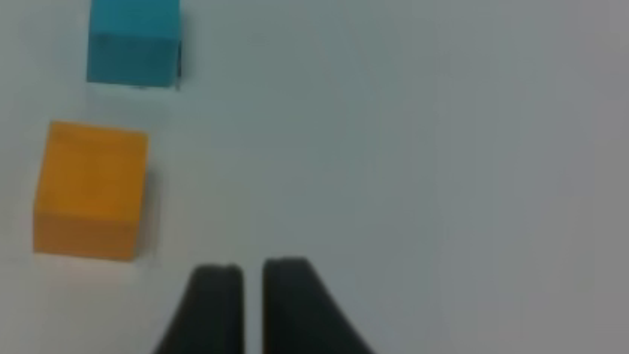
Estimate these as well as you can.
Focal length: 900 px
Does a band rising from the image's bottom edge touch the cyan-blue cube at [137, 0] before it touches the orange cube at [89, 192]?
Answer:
no
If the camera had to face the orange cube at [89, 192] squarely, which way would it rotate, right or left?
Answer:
left
